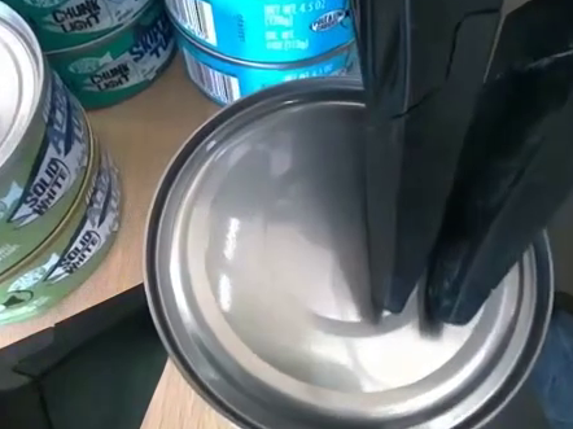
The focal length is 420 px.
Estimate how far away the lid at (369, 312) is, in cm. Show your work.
Actual size ≈ 9.9 cm
Edge pixels: (175, 158), (498, 414)
Size in the image = √((498 − 175)² + (414 − 158)²) = 412 px
Depth = focal length × actual size ÷ size in the image = 420 × 9.9 ÷ 412 = 10.1 cm
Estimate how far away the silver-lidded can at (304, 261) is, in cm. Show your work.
Actual size ≈ 9.8 cm
Edge pixels: (176, 158), (495, 414)
Size in the image = √((495 − 176)² + (414 − 158)²) = 409 px
Depth = focal length × actual size ÷ size in the image = 420 × 9.8 ÷ 409 = 10.1 cm
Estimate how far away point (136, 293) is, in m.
0.092
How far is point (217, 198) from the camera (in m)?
0.109
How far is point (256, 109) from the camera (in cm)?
11.1
